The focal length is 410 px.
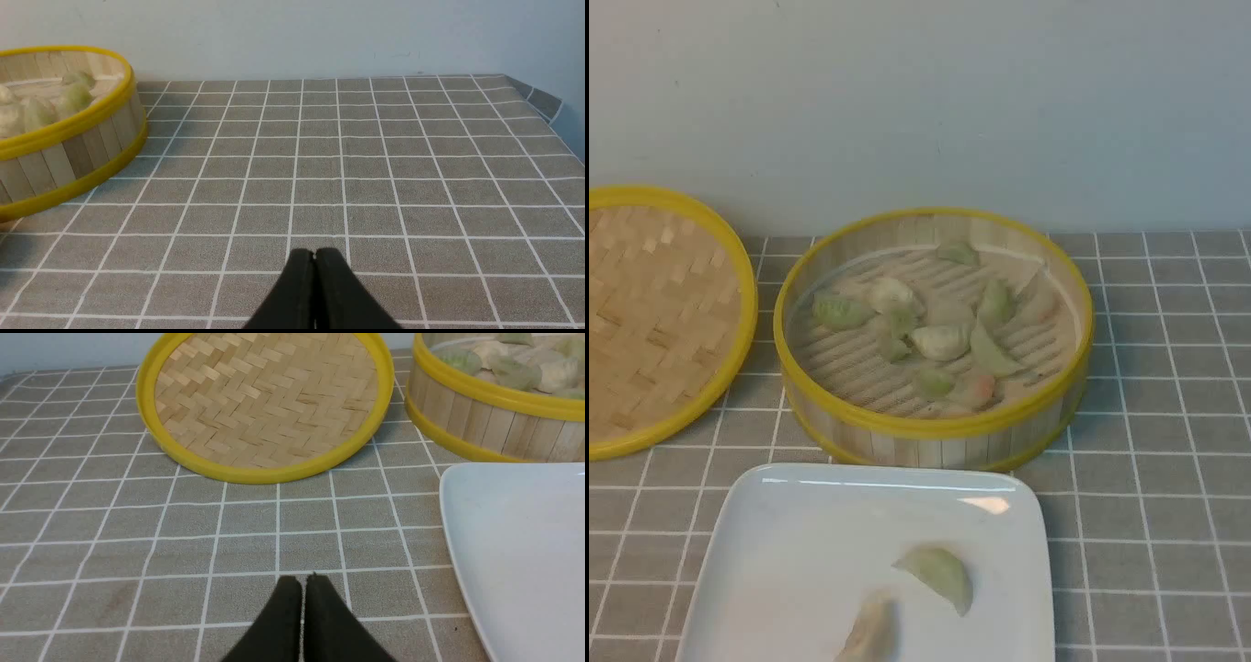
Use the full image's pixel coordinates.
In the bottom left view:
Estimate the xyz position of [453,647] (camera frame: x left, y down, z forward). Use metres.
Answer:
(-0.095, 0.086, 0.247)

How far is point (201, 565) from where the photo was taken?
0.986 ft

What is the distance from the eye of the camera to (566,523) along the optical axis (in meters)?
0.310

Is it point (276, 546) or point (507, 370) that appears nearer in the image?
point (276, 546)

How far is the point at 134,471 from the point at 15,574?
5.19 inches

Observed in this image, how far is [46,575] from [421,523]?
0.282m

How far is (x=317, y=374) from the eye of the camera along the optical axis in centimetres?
45.2

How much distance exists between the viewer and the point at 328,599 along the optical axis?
98mm

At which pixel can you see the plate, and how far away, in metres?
[525,552], 0.291 metres

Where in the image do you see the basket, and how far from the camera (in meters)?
(484, 425), 0.356 meters

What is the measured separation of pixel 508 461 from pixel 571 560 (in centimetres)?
10.7

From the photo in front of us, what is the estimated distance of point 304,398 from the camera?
17.25 inches

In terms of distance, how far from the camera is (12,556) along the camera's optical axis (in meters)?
0.315

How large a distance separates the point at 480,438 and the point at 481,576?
0.468 feet

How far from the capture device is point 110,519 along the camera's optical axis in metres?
0.340

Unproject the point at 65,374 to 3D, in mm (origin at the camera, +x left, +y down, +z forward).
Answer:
(306, -173, 555)

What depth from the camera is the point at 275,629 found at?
0.277 ft

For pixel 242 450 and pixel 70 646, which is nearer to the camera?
pixel 70 646

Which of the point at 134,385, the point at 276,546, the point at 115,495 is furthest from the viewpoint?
the point at 134,385
